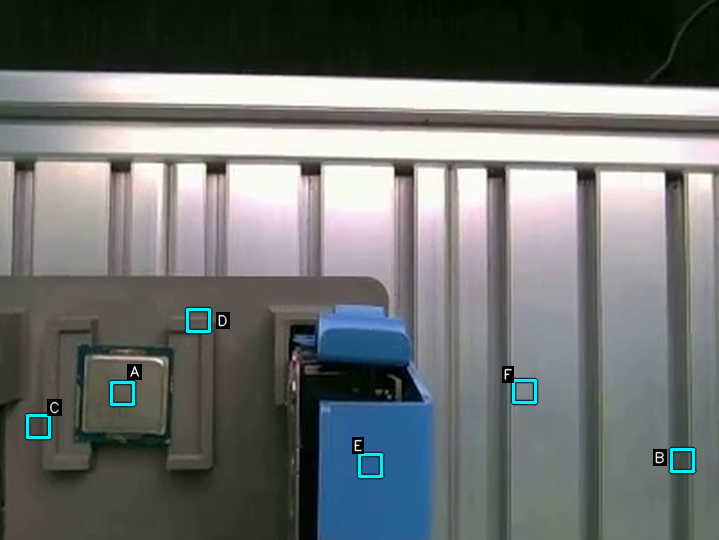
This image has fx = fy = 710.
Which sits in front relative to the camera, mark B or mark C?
mark C
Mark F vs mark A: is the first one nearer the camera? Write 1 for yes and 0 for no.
0
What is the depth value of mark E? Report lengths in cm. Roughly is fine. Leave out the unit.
13
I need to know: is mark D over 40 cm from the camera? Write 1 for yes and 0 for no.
0
